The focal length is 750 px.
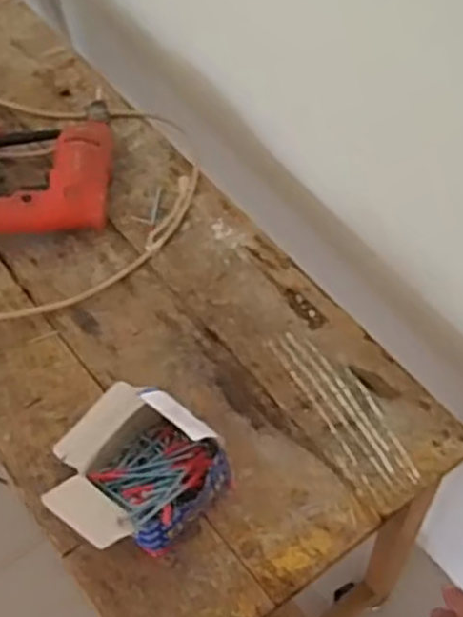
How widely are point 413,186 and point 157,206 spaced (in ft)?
1.127

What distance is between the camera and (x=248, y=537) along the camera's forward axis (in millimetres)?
767

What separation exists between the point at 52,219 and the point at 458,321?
53.4 cm

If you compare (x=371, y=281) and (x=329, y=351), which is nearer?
(x=329, y=351)

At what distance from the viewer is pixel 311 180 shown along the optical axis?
3.616ft

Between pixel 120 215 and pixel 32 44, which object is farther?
pixel 32 44

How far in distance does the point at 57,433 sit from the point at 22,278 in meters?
0.233

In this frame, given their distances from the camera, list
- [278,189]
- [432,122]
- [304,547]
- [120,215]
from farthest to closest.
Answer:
1. [278,189]
2. [120,215]
3. [432,122]
4. [304,547]

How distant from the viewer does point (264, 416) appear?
33.59 inches

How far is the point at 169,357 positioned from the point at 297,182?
37.1 centimetres

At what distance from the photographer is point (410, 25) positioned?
822 millimetres

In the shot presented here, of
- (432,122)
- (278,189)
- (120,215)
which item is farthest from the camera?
(278,189)

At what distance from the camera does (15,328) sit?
94.7cm

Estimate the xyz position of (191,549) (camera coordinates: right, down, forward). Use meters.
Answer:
(-0.043, 0.253, 0.764)

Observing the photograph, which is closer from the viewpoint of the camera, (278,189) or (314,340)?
(314,340)

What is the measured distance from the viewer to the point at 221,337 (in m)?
0.918

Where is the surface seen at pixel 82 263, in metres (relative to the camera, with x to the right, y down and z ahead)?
(-0.191, -0.055, 1.002)

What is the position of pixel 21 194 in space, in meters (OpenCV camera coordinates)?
(-0.265, -0.140, 1.000)

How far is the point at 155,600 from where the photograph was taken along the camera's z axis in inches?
29.00

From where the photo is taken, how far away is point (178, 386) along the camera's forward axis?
34.81 inches

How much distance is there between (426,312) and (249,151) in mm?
394

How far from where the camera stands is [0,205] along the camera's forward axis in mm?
990

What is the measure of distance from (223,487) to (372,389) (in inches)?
8.47
